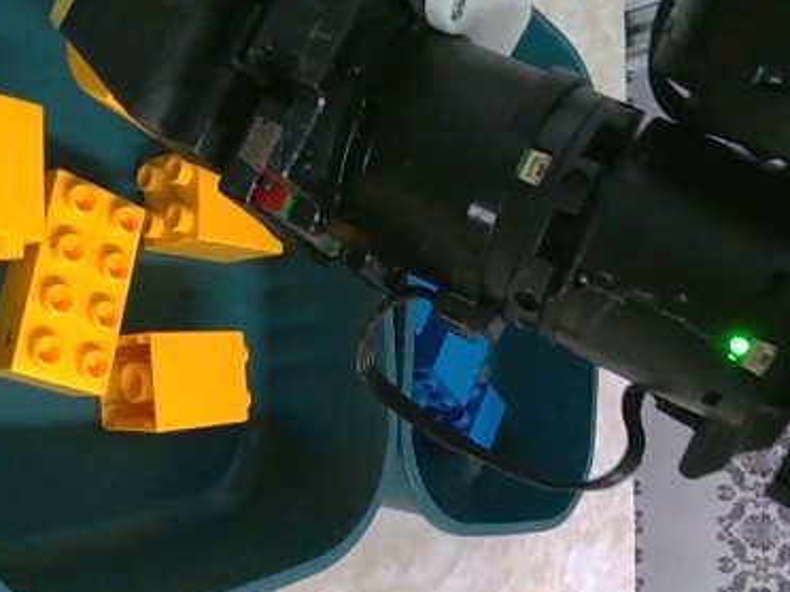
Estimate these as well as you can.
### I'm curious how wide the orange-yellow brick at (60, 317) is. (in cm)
3.4 cm

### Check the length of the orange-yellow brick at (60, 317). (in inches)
2.5 in

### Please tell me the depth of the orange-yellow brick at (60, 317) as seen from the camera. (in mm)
250 mm

